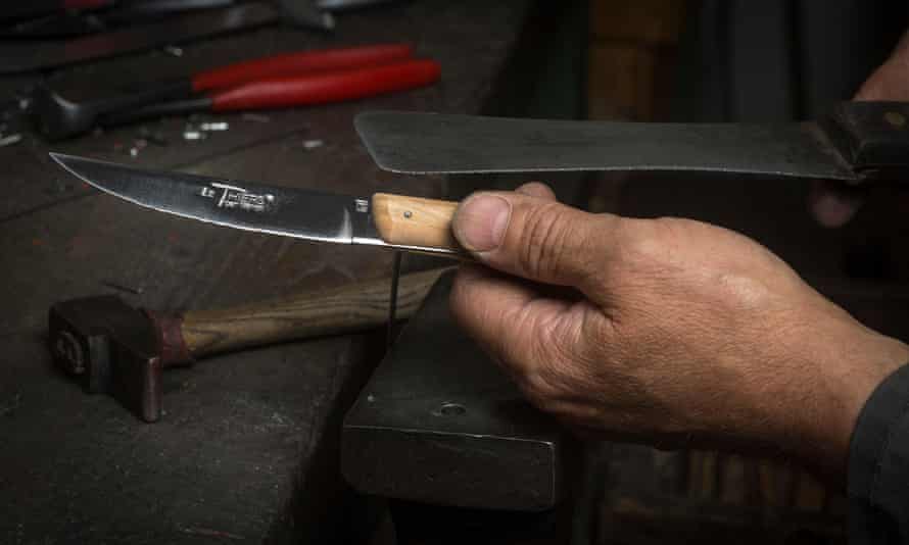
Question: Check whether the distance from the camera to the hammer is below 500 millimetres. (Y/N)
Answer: N

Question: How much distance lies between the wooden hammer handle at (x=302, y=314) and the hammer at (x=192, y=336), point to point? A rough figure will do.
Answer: approx. 52 millimetres

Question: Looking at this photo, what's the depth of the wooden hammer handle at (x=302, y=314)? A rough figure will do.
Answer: approx. 768 millimetres

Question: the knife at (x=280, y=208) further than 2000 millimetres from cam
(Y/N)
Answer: N

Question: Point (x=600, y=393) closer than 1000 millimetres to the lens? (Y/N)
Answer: Y

